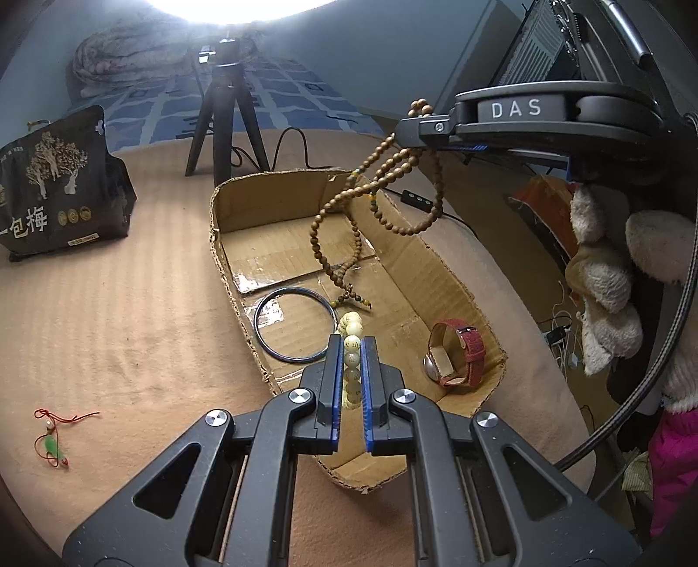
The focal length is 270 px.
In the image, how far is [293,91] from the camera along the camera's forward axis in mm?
661

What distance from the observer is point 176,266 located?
22.0 cm

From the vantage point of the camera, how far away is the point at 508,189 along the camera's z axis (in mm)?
1576

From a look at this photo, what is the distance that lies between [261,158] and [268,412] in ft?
1.042

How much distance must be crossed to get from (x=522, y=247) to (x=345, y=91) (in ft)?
4.504

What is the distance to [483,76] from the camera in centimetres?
149.0

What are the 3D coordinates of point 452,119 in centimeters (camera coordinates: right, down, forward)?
(4.9, -7.5, 10.6)

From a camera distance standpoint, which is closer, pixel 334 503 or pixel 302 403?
pixel 302 403

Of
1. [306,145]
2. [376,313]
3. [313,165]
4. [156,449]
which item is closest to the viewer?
[156,449]

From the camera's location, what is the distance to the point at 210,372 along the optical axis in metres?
0.178

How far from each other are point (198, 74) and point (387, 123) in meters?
1.295

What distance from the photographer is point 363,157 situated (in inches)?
17.59

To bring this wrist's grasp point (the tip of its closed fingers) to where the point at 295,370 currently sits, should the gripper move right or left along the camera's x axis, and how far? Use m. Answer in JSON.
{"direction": "left", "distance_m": 0.042}

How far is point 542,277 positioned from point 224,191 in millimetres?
1324

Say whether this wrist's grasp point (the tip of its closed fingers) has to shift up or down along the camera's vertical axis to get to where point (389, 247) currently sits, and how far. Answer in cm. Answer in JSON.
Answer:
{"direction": "up", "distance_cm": 6.5}

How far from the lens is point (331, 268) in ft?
0.870

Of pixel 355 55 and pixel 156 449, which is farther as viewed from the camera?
pixel 355 55

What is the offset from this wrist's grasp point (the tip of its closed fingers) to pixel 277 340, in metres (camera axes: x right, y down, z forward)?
(-0.058, 0.017, 0.078)

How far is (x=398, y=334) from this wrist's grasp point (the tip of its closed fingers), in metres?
0.123

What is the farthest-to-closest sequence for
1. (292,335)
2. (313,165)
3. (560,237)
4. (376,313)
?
(560,237) → (313,165) → (376,313) → (292,335)

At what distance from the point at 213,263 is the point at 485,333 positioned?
25.6 centimetres

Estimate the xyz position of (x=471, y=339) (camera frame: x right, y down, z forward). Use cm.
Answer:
(9.4, 4.9, 18.9)

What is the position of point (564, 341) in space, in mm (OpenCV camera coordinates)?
(816, 250, 759)

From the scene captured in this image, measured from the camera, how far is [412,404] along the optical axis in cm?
7.4

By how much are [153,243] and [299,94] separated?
0.647m

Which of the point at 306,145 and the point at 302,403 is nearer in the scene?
the point at 302,403

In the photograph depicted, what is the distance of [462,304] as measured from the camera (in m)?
0.226
